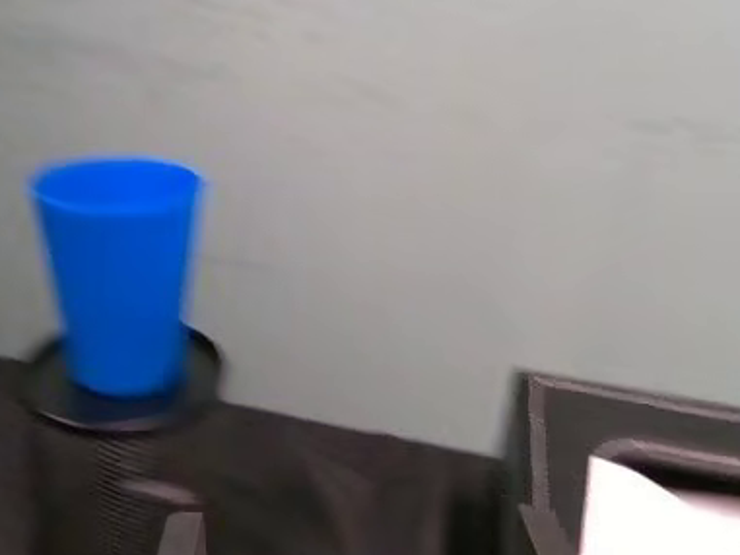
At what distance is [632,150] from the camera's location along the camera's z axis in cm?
65.6

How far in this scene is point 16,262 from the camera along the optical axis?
786 millimetres

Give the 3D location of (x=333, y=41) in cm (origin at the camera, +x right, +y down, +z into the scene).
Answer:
(-3.2, -20.1, 65.2)

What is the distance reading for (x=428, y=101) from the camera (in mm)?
662

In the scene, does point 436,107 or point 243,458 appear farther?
point 436,107

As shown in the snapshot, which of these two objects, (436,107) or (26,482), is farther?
(436,107)

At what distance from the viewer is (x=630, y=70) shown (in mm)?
632

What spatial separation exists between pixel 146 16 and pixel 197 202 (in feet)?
1.484

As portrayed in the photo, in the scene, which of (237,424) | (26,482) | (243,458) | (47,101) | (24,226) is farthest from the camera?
(24,226)

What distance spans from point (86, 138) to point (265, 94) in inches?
7.34

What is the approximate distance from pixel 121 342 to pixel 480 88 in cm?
45.4

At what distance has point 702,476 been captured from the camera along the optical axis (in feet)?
1.020

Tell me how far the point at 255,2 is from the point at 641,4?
311 mm

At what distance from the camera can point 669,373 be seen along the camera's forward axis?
73.6 cm

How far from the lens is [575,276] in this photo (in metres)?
0.709

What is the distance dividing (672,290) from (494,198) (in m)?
0.179

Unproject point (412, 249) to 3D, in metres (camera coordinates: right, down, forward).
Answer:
(0.038, -0.026, 0.718)

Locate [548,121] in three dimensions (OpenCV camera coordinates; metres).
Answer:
(0.148, -0.131, 0.655)

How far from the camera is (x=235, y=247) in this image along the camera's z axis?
0.743 metres

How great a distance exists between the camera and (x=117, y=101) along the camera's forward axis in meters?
0.699

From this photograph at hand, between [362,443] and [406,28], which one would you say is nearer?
[362,443]

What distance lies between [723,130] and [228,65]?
417 mm

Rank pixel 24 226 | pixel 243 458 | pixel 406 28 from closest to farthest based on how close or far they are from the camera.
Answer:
1. pixel 243 458
2. pixel 406 28
3. pixel 24 226
